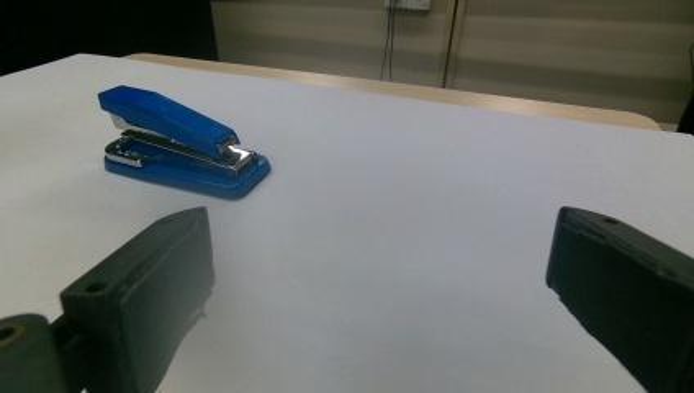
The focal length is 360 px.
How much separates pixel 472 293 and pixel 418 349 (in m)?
0.04

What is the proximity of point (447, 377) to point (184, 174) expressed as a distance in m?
0.22

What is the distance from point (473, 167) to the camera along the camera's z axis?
0.28 meters

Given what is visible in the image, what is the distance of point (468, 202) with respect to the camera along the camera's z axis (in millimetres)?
244

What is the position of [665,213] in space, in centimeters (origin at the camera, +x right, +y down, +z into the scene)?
(20.8, 1.2, 23.0)

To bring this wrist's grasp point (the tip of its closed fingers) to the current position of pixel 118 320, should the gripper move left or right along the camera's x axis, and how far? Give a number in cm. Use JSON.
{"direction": "left", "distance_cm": 4.6}

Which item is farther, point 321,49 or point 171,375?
point 321,49

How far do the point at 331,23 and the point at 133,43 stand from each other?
2.418 ft

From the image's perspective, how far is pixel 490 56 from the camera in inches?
52.83

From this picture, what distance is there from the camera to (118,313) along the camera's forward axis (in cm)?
5.7

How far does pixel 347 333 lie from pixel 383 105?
0.883 ft

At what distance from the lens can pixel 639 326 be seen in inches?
2.62

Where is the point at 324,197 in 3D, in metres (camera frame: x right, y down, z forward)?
(-0.015, 0.001, 0.252)

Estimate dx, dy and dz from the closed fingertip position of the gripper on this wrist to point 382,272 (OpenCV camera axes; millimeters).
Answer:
(11, 36, 84)

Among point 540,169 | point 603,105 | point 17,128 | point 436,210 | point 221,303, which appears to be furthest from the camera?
point 603,105

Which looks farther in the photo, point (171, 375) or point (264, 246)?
point (264, 246)

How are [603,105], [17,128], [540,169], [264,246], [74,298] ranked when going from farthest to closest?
[603,105] > [17,128] > [540,169] > [264,246] > [74,298]

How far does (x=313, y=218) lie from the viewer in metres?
0.23

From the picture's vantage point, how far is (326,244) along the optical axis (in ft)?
0.70

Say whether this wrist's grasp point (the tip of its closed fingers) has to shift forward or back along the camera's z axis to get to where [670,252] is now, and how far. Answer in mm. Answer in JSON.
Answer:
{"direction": "back", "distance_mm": 44}

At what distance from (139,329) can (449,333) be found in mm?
141

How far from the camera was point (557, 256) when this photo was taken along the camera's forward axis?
84 millimetres

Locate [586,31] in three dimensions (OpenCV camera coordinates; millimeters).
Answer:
(822, -561, 1206)

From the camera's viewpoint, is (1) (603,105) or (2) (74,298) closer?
(2) (74,298)

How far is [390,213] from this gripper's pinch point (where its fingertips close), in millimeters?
126

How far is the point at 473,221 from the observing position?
229 millimetres

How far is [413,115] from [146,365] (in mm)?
332
